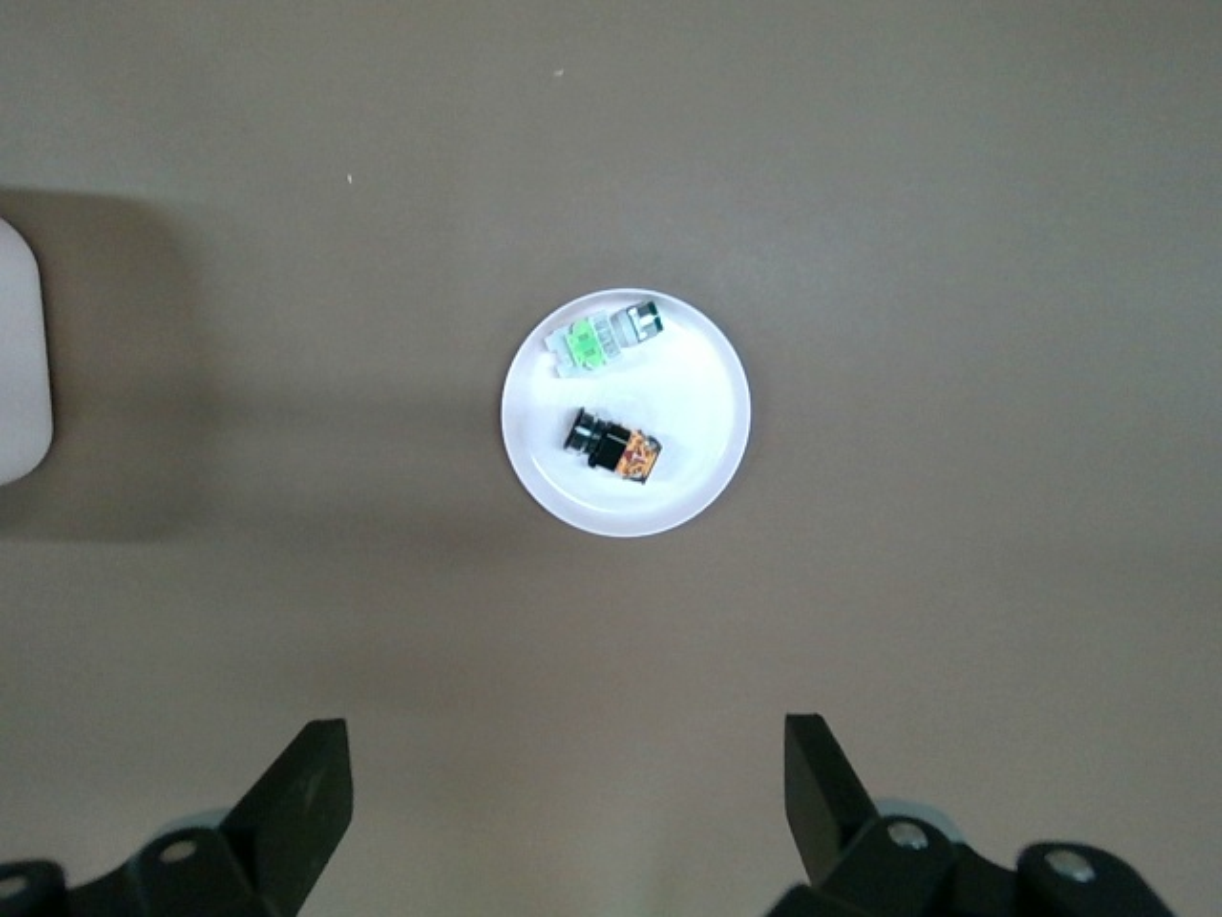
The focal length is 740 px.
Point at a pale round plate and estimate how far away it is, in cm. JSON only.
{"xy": [676, 386], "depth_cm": 55.4}
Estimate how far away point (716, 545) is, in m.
0.581
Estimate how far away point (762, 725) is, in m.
0.609
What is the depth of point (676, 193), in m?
0.534
